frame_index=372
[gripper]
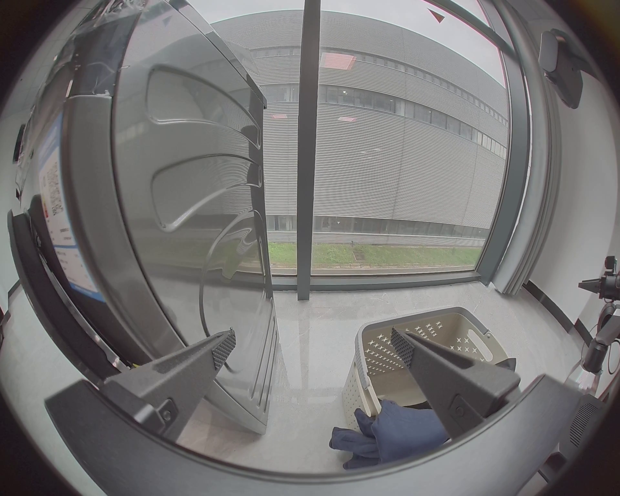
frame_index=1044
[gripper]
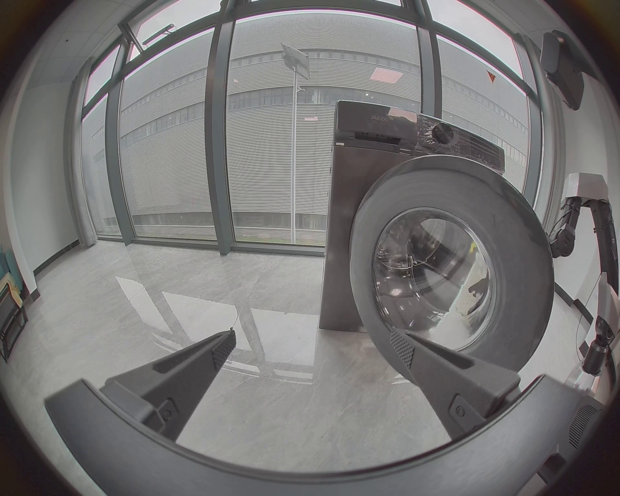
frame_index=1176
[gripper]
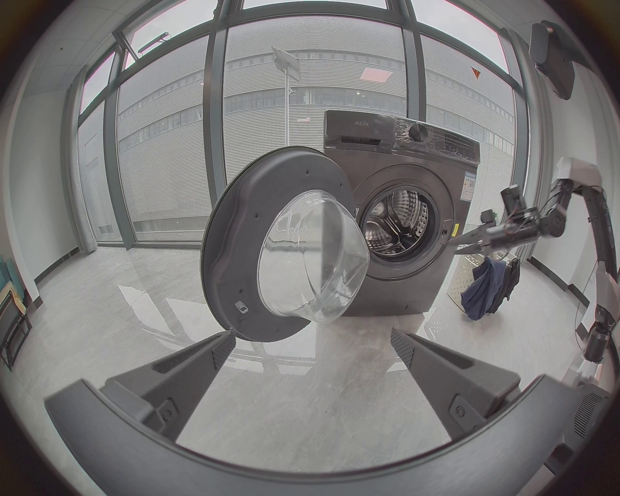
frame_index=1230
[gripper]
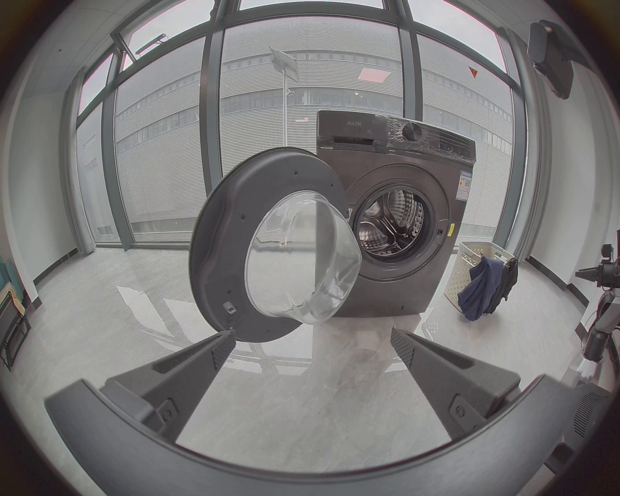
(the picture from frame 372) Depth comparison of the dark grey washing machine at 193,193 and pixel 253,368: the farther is pixel 253,368.
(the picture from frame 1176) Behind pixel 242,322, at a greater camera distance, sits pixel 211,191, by 848mm.
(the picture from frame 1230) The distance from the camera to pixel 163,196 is 1231mm.
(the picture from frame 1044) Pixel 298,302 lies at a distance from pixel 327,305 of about 281mm.
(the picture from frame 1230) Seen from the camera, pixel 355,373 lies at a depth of 521mm.
